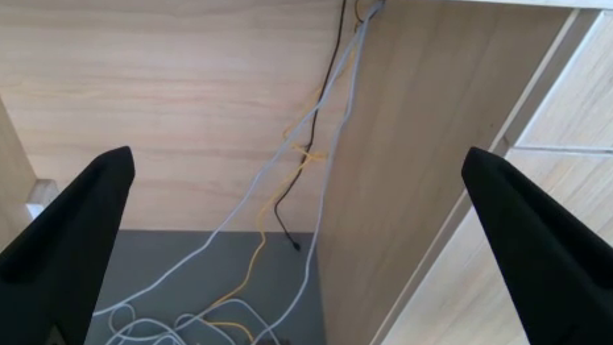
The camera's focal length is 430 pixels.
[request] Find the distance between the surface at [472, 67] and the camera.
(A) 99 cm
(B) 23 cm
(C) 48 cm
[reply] C
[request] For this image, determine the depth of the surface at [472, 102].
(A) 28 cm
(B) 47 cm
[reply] B
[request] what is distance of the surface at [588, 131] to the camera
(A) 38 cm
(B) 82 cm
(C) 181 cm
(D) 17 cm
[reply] A
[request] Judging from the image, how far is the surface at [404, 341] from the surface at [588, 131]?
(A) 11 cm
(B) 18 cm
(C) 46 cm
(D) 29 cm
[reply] C
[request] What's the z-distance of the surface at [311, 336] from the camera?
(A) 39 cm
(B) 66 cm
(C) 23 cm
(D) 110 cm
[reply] D
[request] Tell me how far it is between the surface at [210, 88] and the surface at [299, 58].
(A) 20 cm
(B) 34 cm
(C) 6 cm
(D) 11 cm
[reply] A
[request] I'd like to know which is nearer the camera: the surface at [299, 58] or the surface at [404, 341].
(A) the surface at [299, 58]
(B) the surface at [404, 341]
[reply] B
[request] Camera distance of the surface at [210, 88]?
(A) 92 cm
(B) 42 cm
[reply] A
